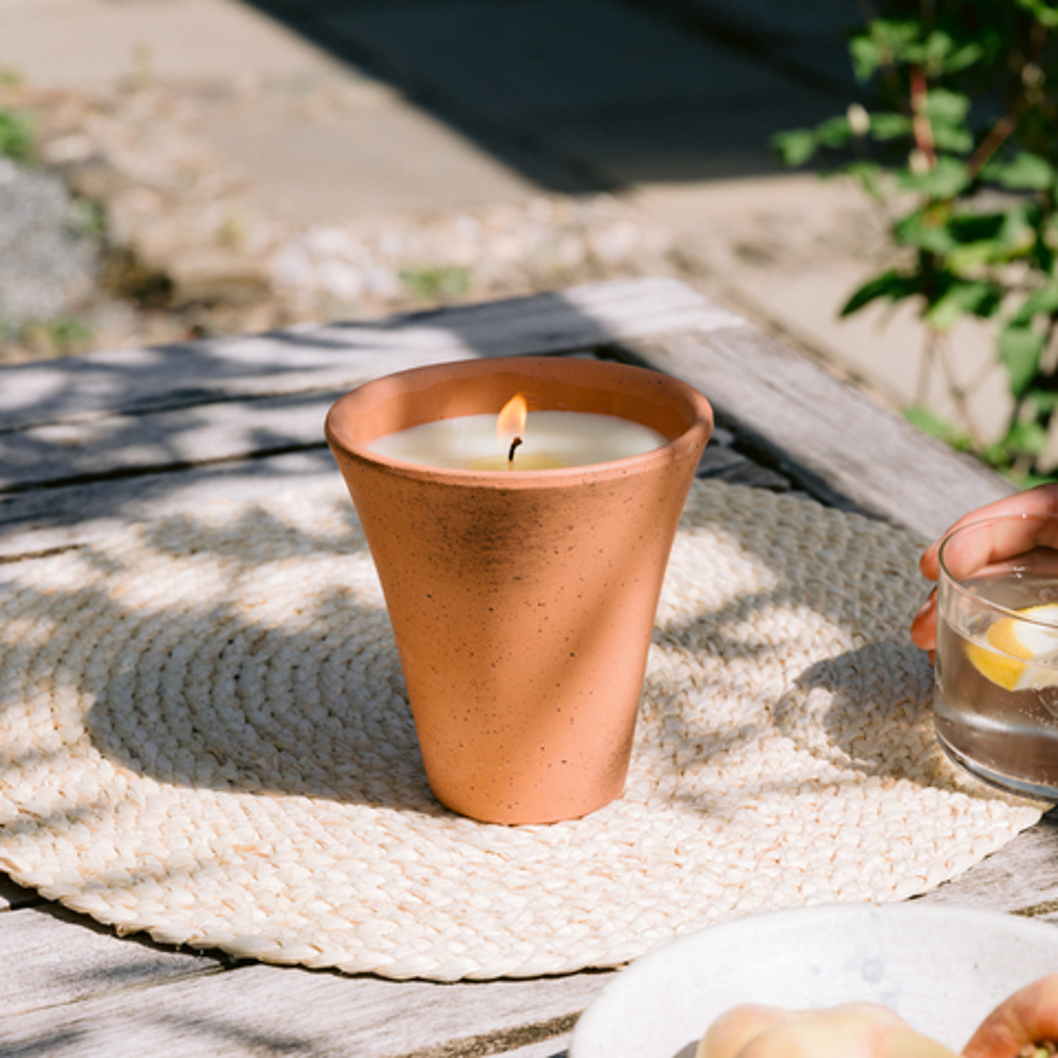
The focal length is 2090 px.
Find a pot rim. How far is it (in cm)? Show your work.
Location: (527, 477)
Edges: (325, 433), (713, 424)
Size in pixels = √((713 - 325)² + (433 - 424)²) = 388 px
True size ≈ 11.3 cm
Distance = focal length · true size / size in pixels = 2090 · 11.3 / 388 = 60.9 cm
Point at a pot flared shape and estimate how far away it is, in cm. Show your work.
Location: (521, 578)
Edges: (516, 358), (530, 821)
Size in pixels = √((530 - 516)² + (821 - 358)²) = 463 px
True size ≈ 13.8 cm
Distance = focal length · true size / size in pixels = 2090 · 13.8 / 463 = 62.3 cm
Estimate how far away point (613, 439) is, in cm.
64.3
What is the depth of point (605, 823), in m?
0.64
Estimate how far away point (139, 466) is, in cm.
86.4
